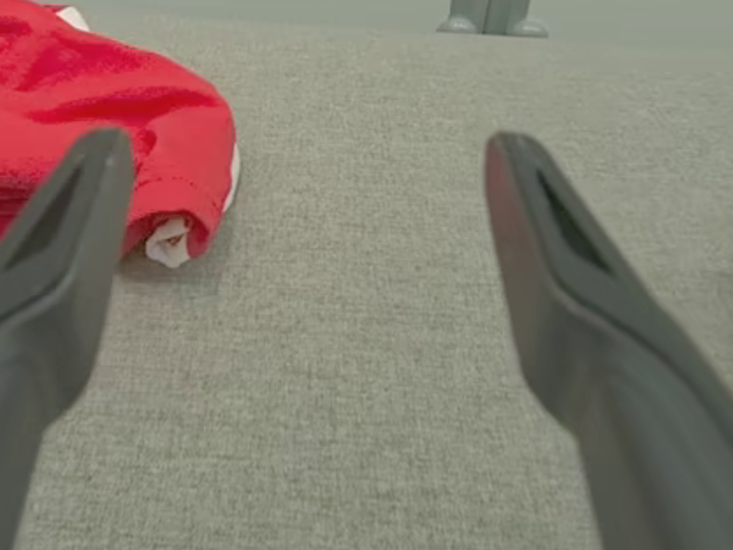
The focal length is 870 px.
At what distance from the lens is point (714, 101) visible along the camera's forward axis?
41.5 cm

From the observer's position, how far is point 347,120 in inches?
14.44

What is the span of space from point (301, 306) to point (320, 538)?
3.03 inches

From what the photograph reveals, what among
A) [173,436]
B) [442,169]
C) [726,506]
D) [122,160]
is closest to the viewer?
[726,506]

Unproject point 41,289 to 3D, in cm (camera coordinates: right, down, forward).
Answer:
(-3.0, 0.1, 7.9)

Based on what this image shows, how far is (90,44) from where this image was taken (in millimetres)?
328

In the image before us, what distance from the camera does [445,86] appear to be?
15.77 inches

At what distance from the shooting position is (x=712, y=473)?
0.229 ft

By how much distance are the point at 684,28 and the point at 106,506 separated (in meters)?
0.743

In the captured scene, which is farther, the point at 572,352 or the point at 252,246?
the point at 252,246

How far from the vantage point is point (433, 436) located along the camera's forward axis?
0.819 feet

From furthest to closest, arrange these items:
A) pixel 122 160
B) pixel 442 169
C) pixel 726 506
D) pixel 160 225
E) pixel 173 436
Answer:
pixel 442 169, pixel 160 225, pixel 173 436, pixel 122 160, pixel 726 506

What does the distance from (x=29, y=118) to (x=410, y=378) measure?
0.146 m

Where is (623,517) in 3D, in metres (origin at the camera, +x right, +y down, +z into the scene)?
(0.021, 0.019, 0.076)

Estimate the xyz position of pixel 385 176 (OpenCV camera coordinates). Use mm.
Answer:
(8, -38, 334)

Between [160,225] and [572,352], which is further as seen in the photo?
[160,225]

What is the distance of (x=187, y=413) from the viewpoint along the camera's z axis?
9.66 inches

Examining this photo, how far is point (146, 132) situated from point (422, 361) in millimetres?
118

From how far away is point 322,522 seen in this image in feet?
0.750

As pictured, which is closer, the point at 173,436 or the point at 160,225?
the point at 173,436

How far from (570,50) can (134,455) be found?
0.319 metres

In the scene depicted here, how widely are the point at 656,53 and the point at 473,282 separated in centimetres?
23.2

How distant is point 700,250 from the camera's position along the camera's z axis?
31.9cm
